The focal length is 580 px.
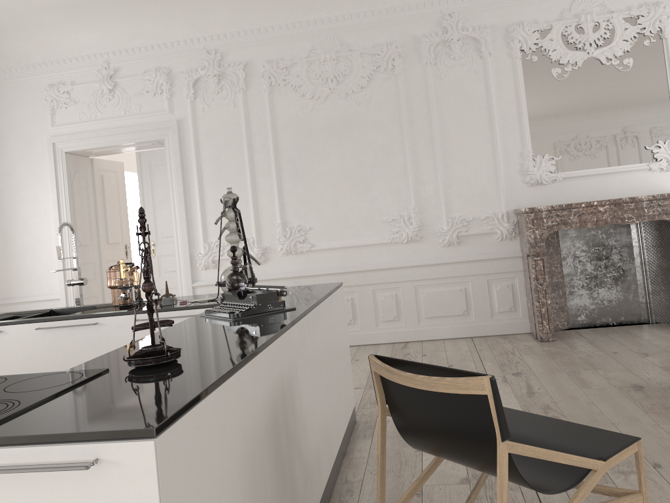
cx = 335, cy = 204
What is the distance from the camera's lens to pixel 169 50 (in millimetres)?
6389

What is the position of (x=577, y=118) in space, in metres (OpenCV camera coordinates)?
(2.41, -0.86, 5.75)

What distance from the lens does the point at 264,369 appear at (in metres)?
1.85

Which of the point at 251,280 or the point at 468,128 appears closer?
the point at 251,280

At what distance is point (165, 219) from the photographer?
274 inches

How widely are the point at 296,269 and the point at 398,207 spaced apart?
1.26 m

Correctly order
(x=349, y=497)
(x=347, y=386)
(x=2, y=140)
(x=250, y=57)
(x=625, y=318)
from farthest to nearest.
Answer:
(x=2, y=140) → (x=250, y=57) → (x=625, y=318) → (x=347, y=386) → (x=349, y=497)

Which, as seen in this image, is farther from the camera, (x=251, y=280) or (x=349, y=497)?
(x=251, y=280)

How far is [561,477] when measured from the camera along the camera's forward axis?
6.14ft

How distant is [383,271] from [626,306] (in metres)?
2.42

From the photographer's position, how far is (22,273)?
6612 millimetres

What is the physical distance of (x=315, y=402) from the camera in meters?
2.55

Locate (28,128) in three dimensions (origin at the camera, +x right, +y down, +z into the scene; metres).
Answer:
(-3.52, -0.89, 6.64)

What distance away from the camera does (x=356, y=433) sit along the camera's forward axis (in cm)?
347

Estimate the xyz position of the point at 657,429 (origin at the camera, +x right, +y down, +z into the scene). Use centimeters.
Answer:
(171, 119, 306)

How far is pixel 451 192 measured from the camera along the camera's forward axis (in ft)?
19.4

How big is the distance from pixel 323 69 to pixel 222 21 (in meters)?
1.23

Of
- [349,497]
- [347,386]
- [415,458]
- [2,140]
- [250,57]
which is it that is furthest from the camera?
[2,140]

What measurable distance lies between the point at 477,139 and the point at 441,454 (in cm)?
433

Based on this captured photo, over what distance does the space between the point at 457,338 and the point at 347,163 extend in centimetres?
212

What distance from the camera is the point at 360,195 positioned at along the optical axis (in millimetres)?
6052

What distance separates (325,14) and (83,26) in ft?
8.80
